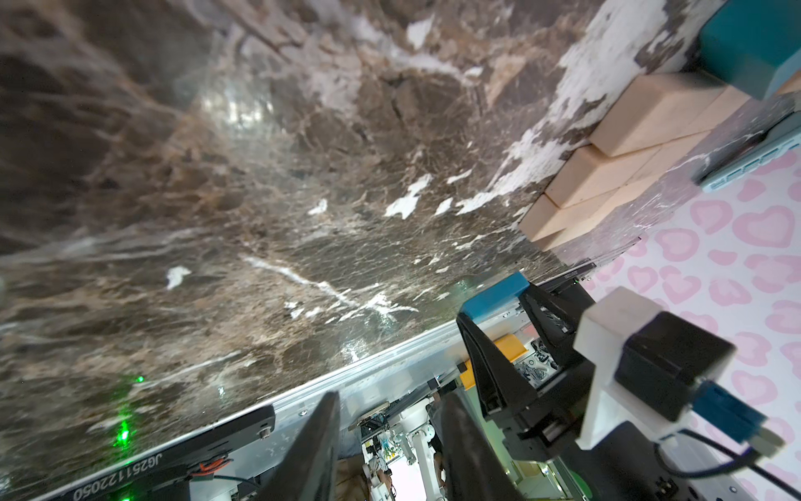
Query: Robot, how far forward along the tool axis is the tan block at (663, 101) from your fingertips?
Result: approximately 2.7 inches
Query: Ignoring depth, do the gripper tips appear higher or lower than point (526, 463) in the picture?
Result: higher
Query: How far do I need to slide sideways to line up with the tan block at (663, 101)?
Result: 4.5 inches right
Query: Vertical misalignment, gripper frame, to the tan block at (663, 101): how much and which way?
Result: 3.4 inches up
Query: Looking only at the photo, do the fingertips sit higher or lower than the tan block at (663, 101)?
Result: lower
